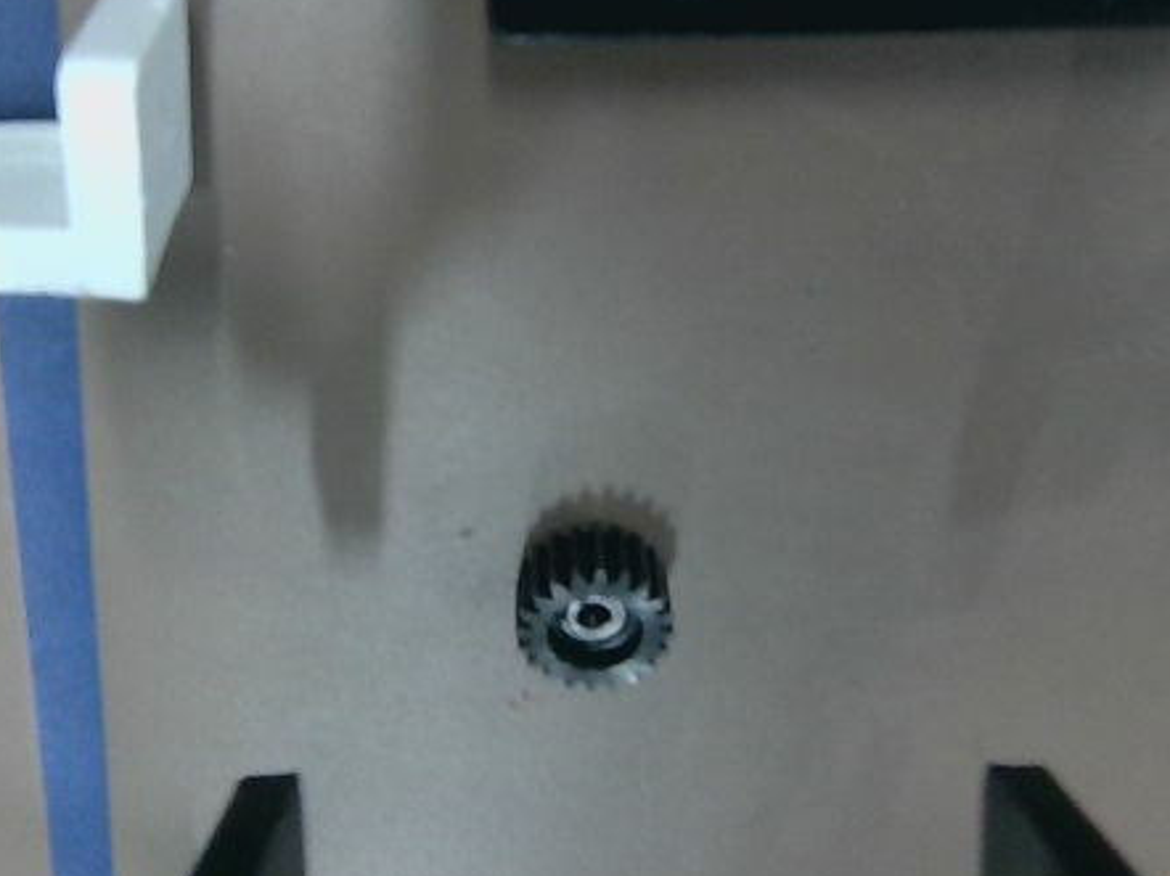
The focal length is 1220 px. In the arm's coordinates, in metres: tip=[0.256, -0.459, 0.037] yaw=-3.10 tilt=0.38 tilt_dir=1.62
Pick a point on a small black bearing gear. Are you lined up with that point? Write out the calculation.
Small black bearing gear: at (591, 586)
Where the gripper would land: (620, 640)
Error right in the picture ≈ -0.005 m
Error up in the picture ≈ 0.010 m
Picture right, in the arm's axes = (cos(yaw), sin(yaw)) = (cos(-3.10), sin(-3.10)) = (-0.999, -0.042)
Picture up, in the arm's axes = (-sin(yaw), cos(yaw)) = (0.042, -0.999)
Move = error right * picture right + error up * picture up = -0.005 * (-0.999, -0.042) + 0.010 * (0.042, -0.999) = (0.005, -0.010) m
Target = tip + move = (0.256, -0.459) + (0.005, -0.010) = (0.261, -0.469) m
Length of the move = sqrt(0.005^2 + (-0.010)^2) = 0.011 m
Lined up (within 0.02 m)? 0.011 < 0.02, so yes
